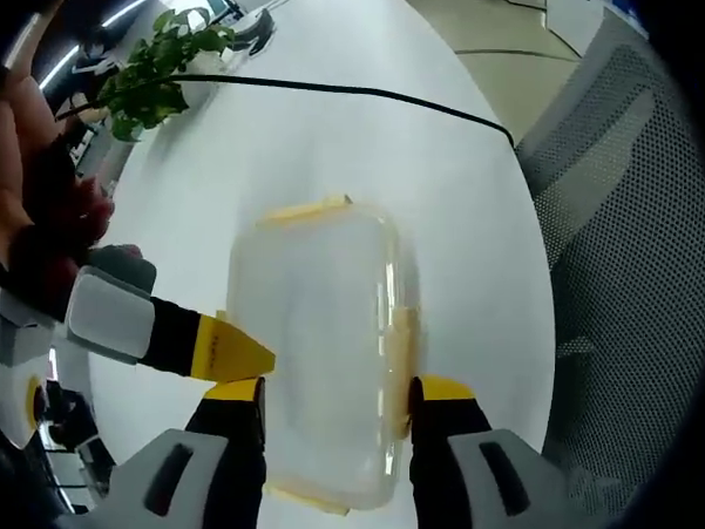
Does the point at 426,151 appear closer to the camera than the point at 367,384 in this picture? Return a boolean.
False

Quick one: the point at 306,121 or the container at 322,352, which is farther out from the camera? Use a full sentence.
Seen from the camera, of the container at 322,352 and the point at 306,121 the further one is the point at 306,121.

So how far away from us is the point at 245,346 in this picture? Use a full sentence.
The camera sees the point at 245,346 at a depth of 9.2 centimeters.

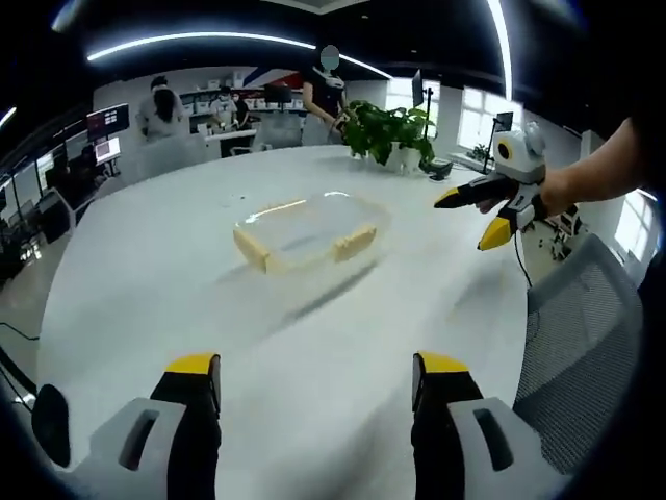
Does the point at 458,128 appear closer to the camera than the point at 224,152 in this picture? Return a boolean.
False

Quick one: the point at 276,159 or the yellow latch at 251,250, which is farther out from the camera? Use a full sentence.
Seen from the camera, of the yellow latch at 251,250 and the point at 276,159 the further one is the point at 276,159.

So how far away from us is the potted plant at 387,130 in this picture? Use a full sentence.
The camera sees the potted plant at 387,130 at a depth of 65.0 centimeters.

